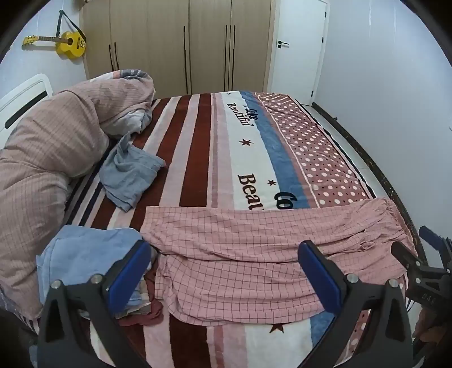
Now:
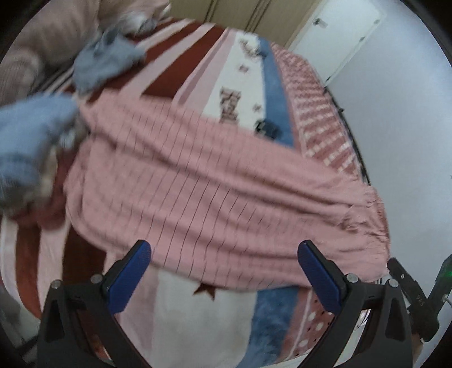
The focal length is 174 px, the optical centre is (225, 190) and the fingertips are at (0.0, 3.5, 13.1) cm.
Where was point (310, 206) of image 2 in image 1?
[332, 249]
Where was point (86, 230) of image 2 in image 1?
[188, 317]
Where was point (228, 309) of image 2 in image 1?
[293, 334]
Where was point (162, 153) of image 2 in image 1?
[222, 255]
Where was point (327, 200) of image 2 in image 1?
[344, 237]
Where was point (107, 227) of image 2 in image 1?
[203, 312]
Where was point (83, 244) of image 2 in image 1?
[187, 327]
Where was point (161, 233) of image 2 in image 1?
[239, 304]
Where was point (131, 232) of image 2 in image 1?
[220, 310]
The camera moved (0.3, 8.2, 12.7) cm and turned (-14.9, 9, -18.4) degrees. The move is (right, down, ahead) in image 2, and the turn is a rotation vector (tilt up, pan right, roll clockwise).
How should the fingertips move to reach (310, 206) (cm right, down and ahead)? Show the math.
In image 1: (332, 249)
Lens distortion: too large to triangulate
Depth ≈ 28.1 cm
Right of the camera ≈ 15.1 cm
Down from the camera ≈ 2.8 cm
Offset = (right, down, depth) - fingertips = (15.1, 2.8, 28.1) - (0.0, 3.5, 13.1) = (15.1, -0.7, 15.0) cm
Would the fingertips close on that exact spot? no
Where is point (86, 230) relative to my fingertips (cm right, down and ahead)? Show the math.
In image 1: (188, 317)
Lens distortion: too large to triangulate
Depth ≈ 17.1 cm
Right of the camera ≈ -18.3 cm
Down from the camera ≈ 5.2 cm
Offset = (right, down, depth) - fingertips = (-18.3, 5.2, 17.1) - (0.0, 3.5, 13.1) = (-18.3, 1.7, 4.0) cm
Would the fingertips close on that exact spot? no
